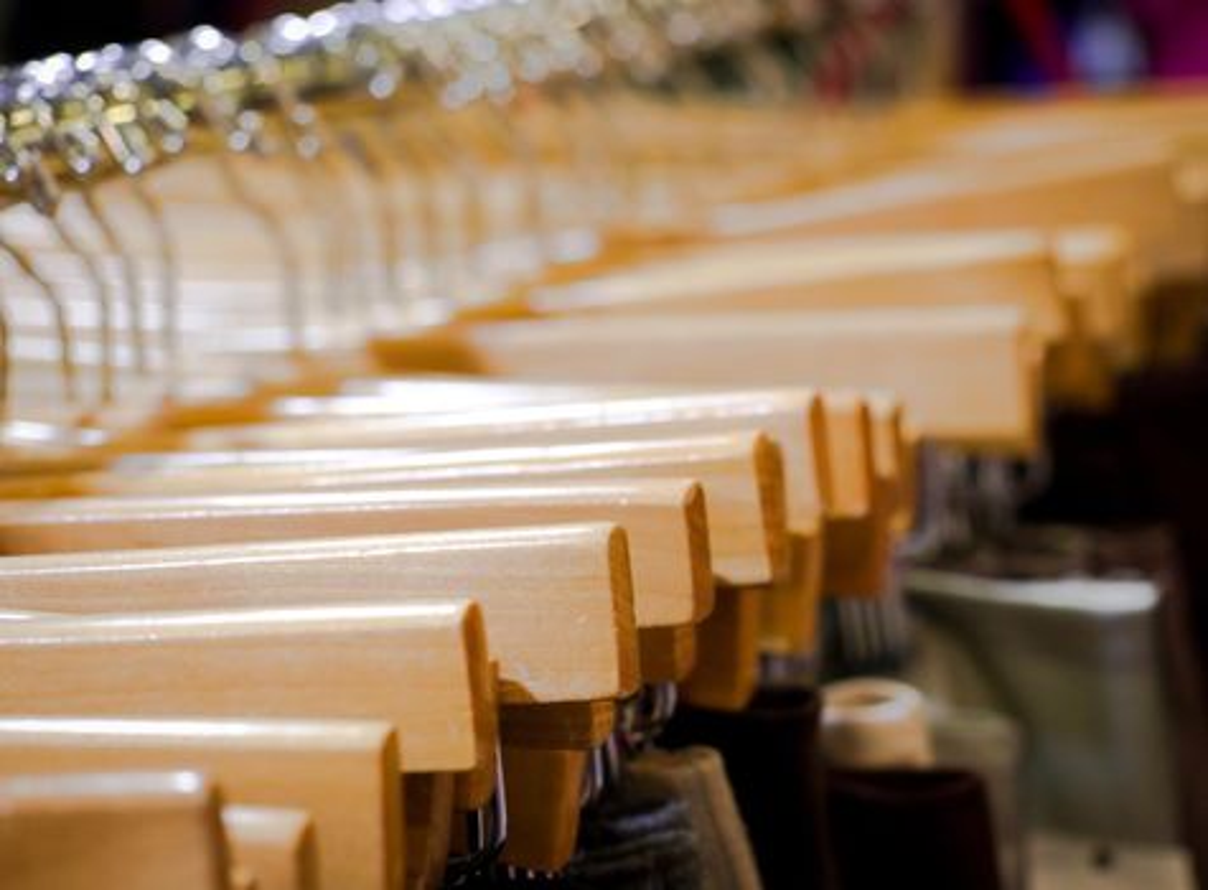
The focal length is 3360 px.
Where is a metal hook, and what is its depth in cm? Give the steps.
Pixel: (49, 212)
Edges: (21, 75), (113, 397)
Size in the image = √((113 − 21)² + (397 − 75)²) = 335 px
Real size ≈ 9.3 cm
Depth = focal length × real size ÷ size in the image = 3360 × 9.3 ÷ 335 = 93.3 cm
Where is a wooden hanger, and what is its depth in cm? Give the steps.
Pixel: (779, 347)
Edges: (382, 347), (1038, 377)
Size in the image = √((1038 − 382)² + (377 − 347)²) = 657 px
Real size ≈ 20.7 cm
Depth = focal length × real size ÷ size in the image = 3360 × 20.7 ÷ 657 = 105.9 cm
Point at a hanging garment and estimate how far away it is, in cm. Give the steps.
Pixel: (1064, 692)
Edges: (934, 570), (1178, 837)
Size in the image = √((1178 − 934)² + (837 − 570)²) = 362 px
Real size ≈ 13.0 cm
Depth = focal length × real size ÷ size in the image = 3360 × 13.0 ÷ 362 = 120.7 cm
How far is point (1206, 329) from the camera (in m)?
1.500
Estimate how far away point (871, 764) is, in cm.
106.6
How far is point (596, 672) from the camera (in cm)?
78.5
